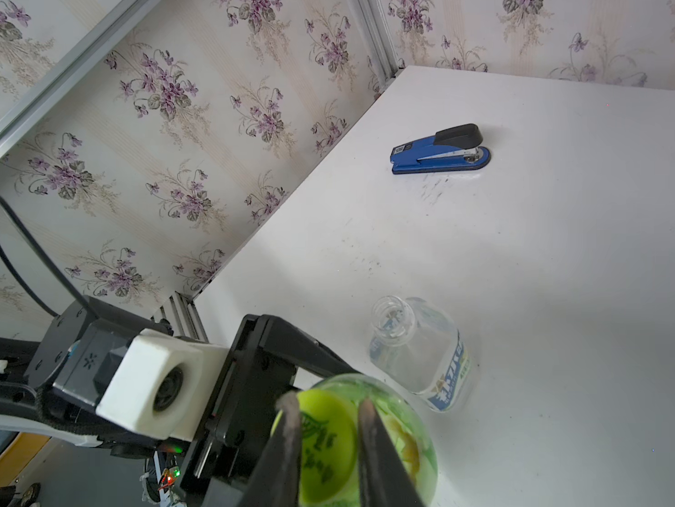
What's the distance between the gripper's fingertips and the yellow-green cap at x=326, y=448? Around 0.3 inches
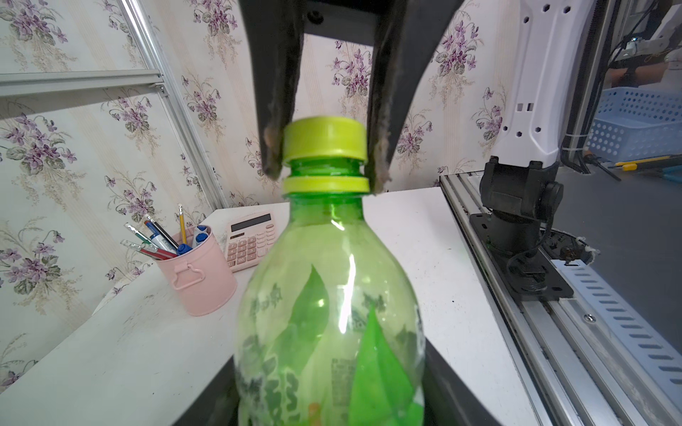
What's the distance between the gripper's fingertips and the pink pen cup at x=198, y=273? Around 14.1 inches
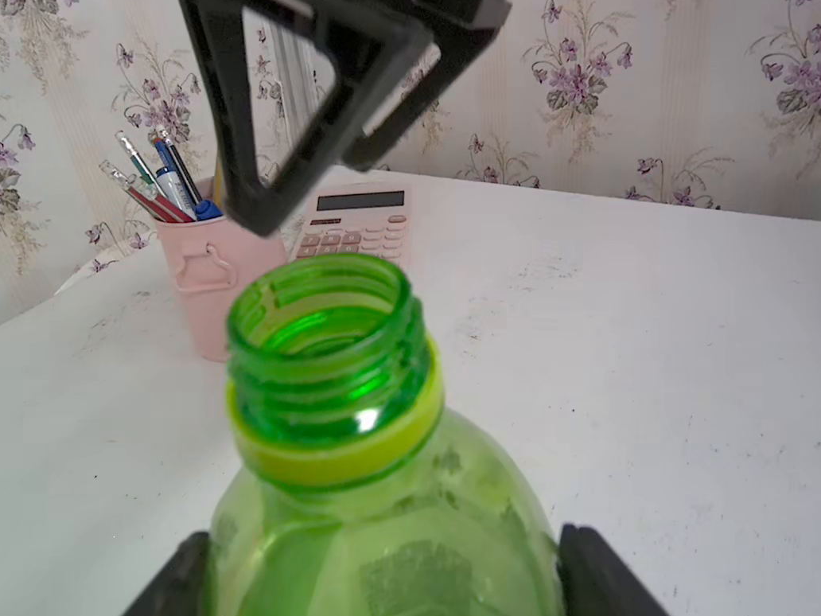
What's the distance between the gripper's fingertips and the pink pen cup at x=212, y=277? Around 12.9 inches
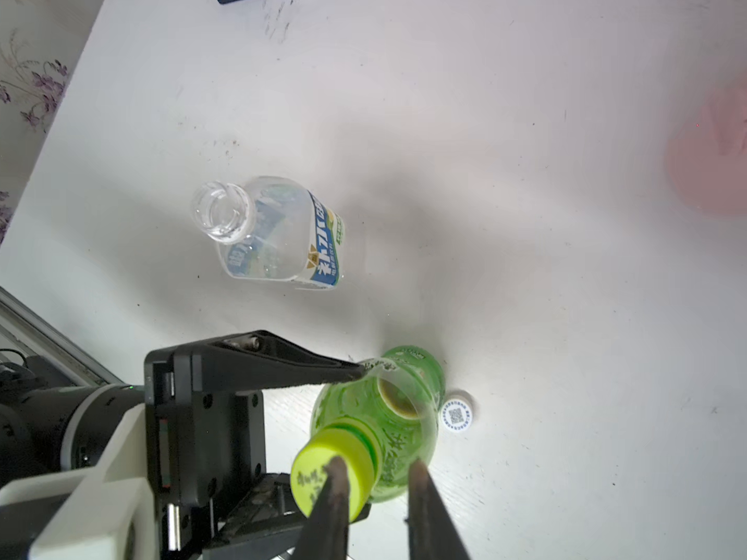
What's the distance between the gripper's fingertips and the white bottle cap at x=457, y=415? Around 10.1 inches
